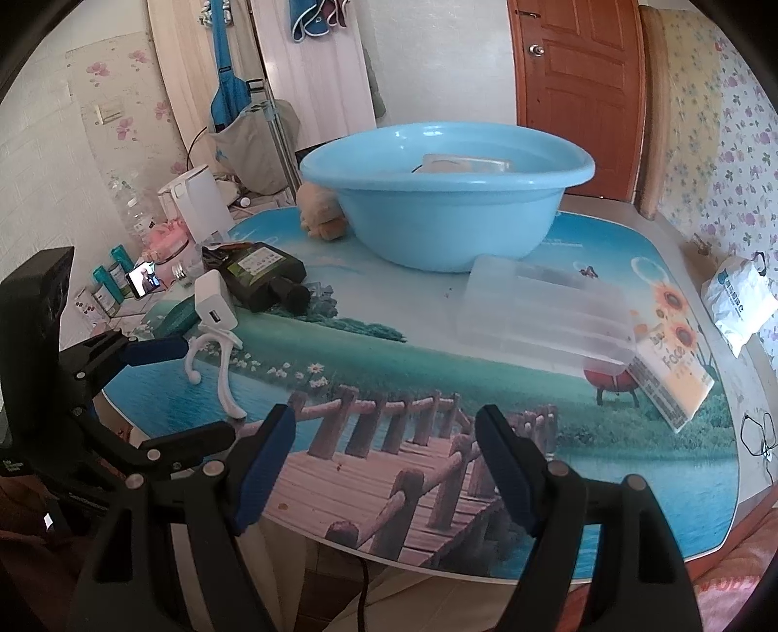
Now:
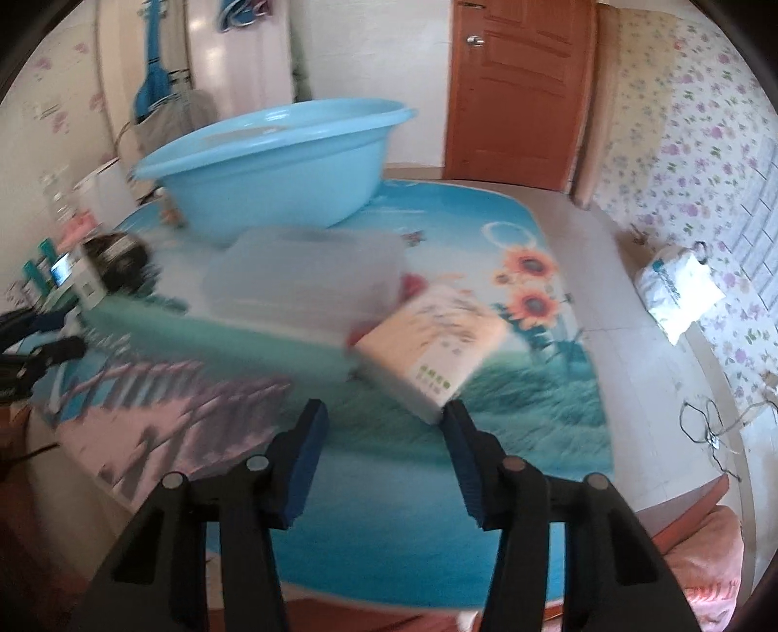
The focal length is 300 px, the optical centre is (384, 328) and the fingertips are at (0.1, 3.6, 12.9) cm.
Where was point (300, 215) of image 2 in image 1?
[499, 247]
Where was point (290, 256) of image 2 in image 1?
[537, 294]
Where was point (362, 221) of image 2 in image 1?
[541, 254]
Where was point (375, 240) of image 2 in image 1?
[595, 286]
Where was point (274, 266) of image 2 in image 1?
[527, 303]
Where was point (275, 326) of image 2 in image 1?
[522, 360]
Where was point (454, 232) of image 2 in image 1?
[614, 267]
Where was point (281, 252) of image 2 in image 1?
[526, 288]
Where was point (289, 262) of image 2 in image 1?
[540, 300]
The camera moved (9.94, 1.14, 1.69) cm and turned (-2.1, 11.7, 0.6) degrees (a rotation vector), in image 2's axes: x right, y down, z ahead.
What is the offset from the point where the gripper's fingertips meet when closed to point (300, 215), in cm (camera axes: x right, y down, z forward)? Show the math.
In image 1: (499, 247)
Lens distortion: too large to triangulate
Estimated depth ≈ 17.7 cm
Right of the camera ≈ -5.4 cm
Down from the camera ≈ -7.3 cm
From the fingertips = (right, down, depth) - fingertips = (-5.4, -7.3, 17.7) - (0.1, 3.6, 12.9) = (-5.5, -10.9, 4.8) cm
Between the fingers? no
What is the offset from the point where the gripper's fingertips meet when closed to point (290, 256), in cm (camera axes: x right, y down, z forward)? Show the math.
In image 1: (537, 294)
Lens distortion: too large to triangulate
Estimated depth ≈ 14.3 cm
Right of the camera ≈ -4.8 cm
Down from the camera ≈ -3.6 cm
From the fingertips = (right, down, depth) - fingertips = (-4.8, -3.6, 14.3) - (0.1, 3.6, 12.9) = (-4.9, -7.2, 1.4) cm
Between the fingers? no
